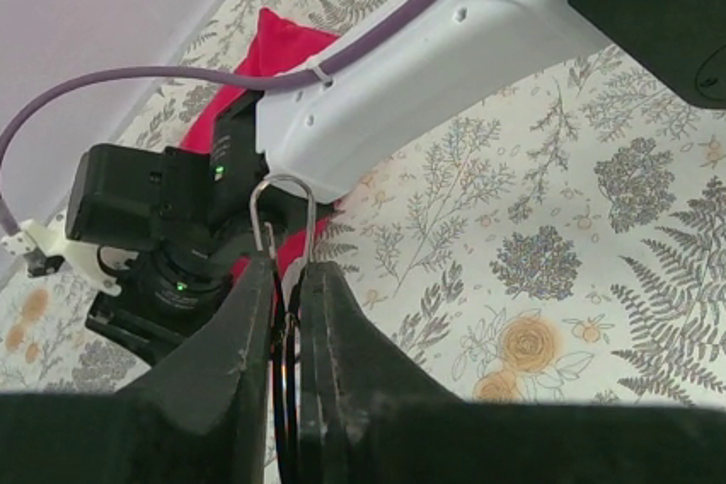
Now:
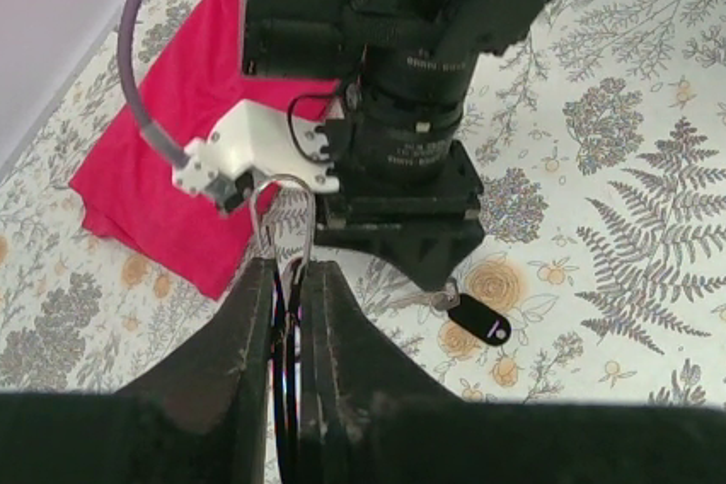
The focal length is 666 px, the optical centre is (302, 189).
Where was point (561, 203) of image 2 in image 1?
[594, 261]
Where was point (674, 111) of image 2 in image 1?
[705, 170]
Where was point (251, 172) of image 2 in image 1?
moved
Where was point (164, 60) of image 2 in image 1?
[203, 119]
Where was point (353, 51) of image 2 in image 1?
moved
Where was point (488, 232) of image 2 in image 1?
[522, 289]
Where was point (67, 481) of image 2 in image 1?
on the gripper
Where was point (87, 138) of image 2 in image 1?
hidden
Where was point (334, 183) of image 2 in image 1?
moved
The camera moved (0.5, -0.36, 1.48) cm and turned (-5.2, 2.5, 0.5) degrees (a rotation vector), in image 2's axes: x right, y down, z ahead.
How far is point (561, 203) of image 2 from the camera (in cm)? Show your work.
Match in image 1: (594, 261)
Lens distortion: small
With the camera's turn undone = (594, 261) rotated by (5.2, -2.5, -0.5) degrees = (559, 197)
Disparity in y = 197 - 203 = -6 px, too small to triangulate
Estimated depth ~ 46.1 cm
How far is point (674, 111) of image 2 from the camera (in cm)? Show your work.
Match in image 1: (705, 170)
Lens distortion: small
With the camera's turn undone = (705, 170) rotated by (5.2, -2.5, -0.5) degrees = (668, 107)
Disparity in x = 668 - 674 = -6 px, too small to triangulate
Estimated depth ~ 44.8 cm
